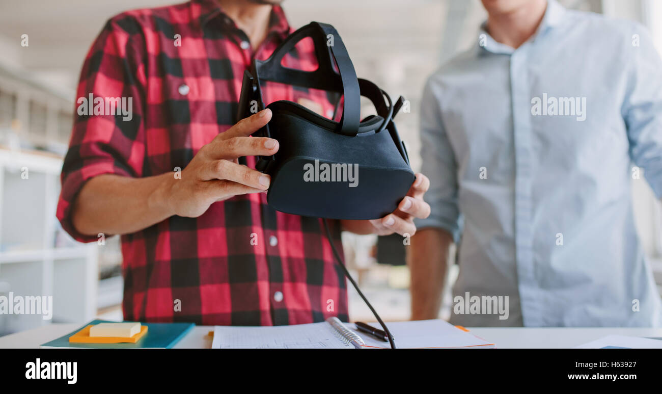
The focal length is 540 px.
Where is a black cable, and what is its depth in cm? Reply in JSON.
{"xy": [356, 286], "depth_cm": 66.6}
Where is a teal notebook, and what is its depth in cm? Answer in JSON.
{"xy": [147, 341], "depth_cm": 56.9}
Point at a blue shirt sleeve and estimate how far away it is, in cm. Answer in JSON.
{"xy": [438, 165], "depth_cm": 100.2}
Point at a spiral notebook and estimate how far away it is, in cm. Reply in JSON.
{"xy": [347, 337], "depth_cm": 56.1}
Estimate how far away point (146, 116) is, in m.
0.701
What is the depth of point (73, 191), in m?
0.660
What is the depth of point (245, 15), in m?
0.761
